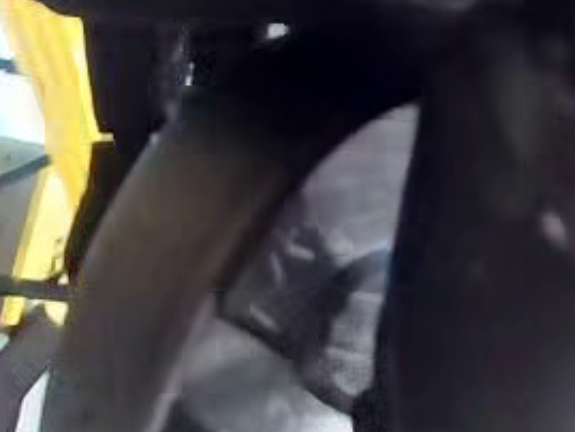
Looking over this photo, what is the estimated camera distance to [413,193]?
0.204ft

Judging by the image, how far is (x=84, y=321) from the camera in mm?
81

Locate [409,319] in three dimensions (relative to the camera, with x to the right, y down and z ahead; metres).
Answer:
(0.012, 0.010, 0.065)

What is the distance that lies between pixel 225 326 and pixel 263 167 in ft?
0.185

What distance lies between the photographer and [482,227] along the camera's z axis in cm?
5.4

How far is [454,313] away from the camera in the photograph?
0.059 meters

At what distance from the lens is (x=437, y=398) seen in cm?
6.3

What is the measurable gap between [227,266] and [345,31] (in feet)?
0.097

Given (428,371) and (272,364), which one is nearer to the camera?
(428,371)

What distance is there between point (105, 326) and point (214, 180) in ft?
0.076

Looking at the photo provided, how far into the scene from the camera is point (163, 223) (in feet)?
0.244

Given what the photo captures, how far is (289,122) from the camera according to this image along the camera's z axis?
6.9 cm

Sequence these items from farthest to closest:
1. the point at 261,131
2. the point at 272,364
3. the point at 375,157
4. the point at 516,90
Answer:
1. the point at 272,364
2. the point at 375,157
3. the point at 261,131
4. the point at 516,90

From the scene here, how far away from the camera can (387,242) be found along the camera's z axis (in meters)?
0.114

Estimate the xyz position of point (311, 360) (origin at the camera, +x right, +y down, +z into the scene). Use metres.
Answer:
(0.004, 0.028, 0.127)

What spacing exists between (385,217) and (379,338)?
0.036 m

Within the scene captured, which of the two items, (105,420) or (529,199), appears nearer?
(529,199)

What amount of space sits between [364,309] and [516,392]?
0.067m

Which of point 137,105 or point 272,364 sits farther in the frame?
point 272,364

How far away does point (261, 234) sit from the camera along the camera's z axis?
0.071m

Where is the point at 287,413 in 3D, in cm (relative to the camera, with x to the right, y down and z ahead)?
(0.0, 3.8, 12.8)

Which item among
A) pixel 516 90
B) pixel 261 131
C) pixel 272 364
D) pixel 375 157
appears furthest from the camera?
pixel 272 364
